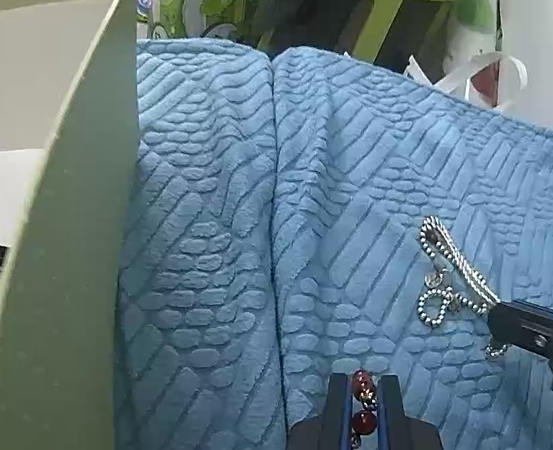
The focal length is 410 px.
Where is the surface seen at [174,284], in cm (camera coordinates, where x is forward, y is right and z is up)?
(18.4, -4.7, -2.6)

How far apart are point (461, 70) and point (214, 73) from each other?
449 millimetres

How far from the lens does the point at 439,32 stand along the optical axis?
71.7 cm

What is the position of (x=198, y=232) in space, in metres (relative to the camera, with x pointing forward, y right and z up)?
(0.203, -0.039, -0.003)

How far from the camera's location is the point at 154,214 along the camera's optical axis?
204 millimetres

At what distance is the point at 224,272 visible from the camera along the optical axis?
19.1cm

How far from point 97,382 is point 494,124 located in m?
0.371

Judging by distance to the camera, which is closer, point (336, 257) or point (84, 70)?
point (84, 70)

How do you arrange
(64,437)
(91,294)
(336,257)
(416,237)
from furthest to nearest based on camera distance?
1. (416,237)
2. (336,257)
3. (91,294)
4. (64,437)

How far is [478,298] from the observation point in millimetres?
216

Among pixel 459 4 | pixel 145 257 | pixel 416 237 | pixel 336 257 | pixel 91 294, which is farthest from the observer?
pixel 459 4

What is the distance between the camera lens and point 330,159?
24.9cm

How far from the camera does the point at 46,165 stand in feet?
0.247

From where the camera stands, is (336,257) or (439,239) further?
(439,239)

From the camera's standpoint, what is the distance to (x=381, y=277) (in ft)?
0.688

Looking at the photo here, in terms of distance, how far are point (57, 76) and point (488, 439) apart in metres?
0.282

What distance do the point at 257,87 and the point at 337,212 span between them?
0.353ft

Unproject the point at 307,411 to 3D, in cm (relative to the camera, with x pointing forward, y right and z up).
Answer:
(15.5, 1.1, -7.5)

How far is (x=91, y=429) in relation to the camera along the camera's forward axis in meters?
0.108

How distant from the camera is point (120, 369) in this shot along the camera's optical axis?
0.517 ft

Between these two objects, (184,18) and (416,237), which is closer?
(416,237)

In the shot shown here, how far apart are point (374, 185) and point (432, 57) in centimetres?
61.2

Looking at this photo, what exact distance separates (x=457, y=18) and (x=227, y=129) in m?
0.659
